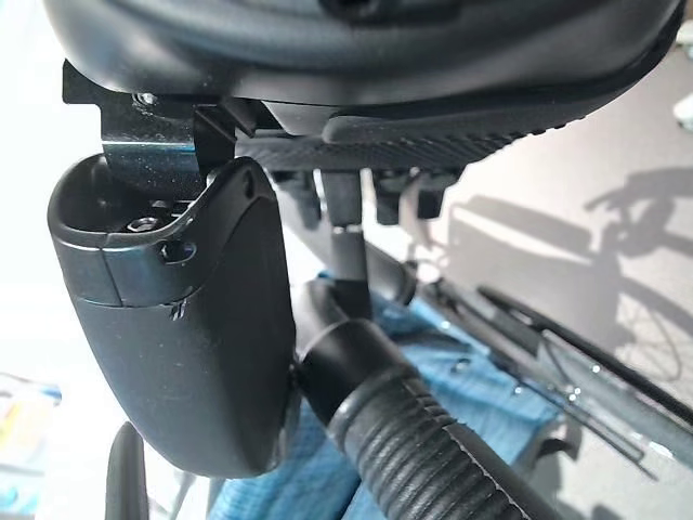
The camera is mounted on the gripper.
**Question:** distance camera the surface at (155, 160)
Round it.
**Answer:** Its depth is about 2 in.

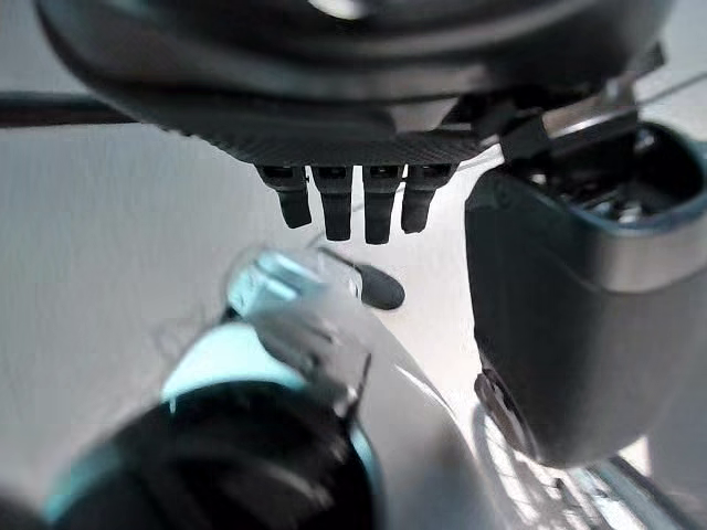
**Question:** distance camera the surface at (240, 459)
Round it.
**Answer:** Its depth is about 4 in.

